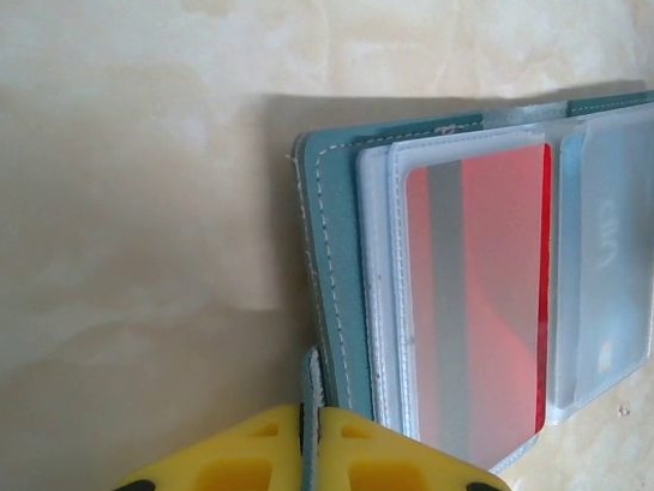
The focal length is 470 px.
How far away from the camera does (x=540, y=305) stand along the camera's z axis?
131 millimetres

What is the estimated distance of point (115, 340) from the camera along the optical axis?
0.08 m

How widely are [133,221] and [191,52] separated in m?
0.03

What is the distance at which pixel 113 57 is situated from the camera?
74 mm

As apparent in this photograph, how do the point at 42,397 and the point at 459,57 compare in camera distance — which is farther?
the point at 459,57

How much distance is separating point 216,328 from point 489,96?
0.09 metres

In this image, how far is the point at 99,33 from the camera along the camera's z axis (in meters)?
0.07

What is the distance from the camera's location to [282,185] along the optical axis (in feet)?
0.31

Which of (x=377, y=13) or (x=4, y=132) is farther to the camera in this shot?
(x=377, y=13)

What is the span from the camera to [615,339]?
0.531ft

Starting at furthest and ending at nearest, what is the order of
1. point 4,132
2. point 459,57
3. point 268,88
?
1. point 459,57
2. point 268,88
3. point 4,132

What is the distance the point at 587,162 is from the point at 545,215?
0.96 inches

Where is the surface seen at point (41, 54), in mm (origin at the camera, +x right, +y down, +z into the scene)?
(-42, -28, 68)

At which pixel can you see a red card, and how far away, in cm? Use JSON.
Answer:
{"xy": [489, 293], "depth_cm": 11.6}

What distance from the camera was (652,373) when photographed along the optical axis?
0.717 feet

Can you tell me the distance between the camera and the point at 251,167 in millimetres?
90

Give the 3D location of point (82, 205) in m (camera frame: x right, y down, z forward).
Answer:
(-0.039, -0.006, 0.073)

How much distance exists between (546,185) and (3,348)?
125 mm
